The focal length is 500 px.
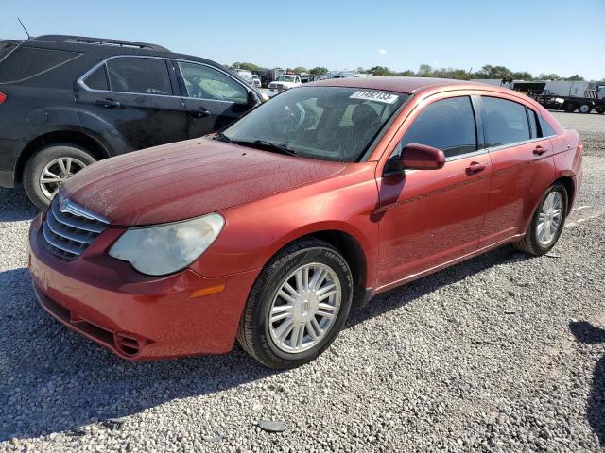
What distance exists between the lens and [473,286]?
4102mm

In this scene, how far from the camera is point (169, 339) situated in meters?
2.41

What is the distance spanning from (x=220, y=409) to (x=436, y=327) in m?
1.61

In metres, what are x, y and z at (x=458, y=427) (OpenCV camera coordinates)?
(0.76, 0.99, 2.46)

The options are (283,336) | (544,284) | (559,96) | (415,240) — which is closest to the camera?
(283,336)

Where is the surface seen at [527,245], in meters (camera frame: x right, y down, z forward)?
(2.10, 0.18, 4.66)

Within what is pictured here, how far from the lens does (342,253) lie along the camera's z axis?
3012 millimetres

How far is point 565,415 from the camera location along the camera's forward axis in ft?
8.46

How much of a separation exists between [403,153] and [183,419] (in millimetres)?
1925

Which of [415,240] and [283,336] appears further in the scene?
[415,240]

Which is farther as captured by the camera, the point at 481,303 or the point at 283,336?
the point at 481,303

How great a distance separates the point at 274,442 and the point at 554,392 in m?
1.59

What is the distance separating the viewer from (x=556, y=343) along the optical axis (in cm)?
328

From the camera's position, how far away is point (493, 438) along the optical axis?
2.40 metres

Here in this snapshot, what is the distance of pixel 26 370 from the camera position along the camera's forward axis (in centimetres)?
271

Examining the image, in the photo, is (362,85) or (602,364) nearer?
(602,364)

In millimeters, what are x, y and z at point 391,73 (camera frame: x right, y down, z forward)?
(9760, -16783, 54531)

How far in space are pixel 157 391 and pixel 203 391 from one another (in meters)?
0.24

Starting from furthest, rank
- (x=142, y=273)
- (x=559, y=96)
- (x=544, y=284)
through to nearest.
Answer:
(x=559, y=96), (x=544, y=284), (x=142, y=273)

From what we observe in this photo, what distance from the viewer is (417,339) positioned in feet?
10.6

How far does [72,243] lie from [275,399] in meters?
1.34

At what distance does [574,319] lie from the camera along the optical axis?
11.9 ft

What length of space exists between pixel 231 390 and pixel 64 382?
873mm
